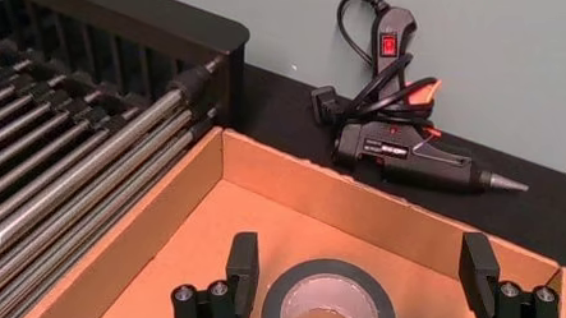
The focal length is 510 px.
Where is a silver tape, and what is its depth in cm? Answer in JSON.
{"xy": [328, 309], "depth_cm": 24.8}
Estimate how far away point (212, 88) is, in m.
0.27
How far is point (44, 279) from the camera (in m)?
0.20
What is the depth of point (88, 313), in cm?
21.8
